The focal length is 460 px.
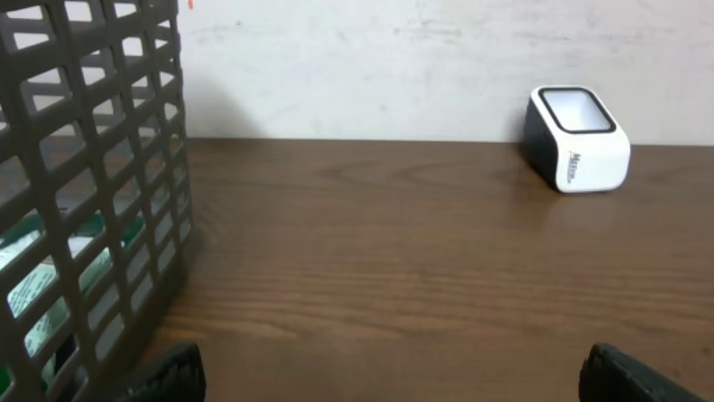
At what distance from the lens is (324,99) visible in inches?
23.53

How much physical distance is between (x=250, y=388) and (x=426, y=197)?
275 mm

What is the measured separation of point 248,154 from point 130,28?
34.2 centimetres

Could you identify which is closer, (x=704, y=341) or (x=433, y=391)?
(x=433, y=391)

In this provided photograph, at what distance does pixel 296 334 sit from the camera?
1.051 feet

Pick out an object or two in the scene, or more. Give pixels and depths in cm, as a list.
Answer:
- basket wall (78, 165): 20.9 cm

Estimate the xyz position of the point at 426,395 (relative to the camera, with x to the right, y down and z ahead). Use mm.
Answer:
(43, 120, 275)

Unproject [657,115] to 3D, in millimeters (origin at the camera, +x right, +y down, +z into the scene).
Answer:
(408, -117, 587)

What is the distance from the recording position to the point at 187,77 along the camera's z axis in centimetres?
59.1

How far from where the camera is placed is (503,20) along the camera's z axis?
0.538 meters

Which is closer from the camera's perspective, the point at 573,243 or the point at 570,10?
the point at 573,243

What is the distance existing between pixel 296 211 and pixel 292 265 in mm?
86

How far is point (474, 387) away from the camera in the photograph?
279 mm

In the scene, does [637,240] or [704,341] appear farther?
[637,240]

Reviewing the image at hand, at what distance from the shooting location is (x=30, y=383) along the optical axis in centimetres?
18.8

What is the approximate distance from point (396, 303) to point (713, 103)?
54.8 cm

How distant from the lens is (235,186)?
509 millimetres

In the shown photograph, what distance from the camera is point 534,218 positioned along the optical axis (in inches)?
17.70
